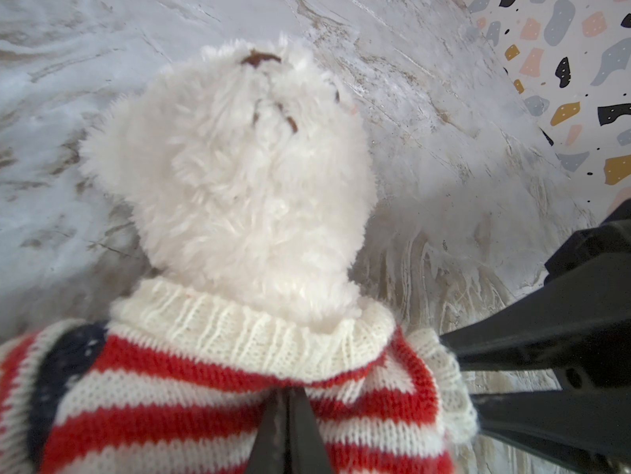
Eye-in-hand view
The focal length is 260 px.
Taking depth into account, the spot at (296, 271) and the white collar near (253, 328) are 2.3 centimeters apart.
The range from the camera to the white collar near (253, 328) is 7.9 centimeters.
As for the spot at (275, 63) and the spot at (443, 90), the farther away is the spot at (443, 90).
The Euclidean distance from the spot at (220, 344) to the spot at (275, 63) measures 8.7 centimeters.
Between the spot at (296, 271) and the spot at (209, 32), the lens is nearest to the spot at (296, 271).
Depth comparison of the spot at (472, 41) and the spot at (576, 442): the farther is the spot at (472, 41).
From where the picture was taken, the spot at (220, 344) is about 7.7 centimeters away.
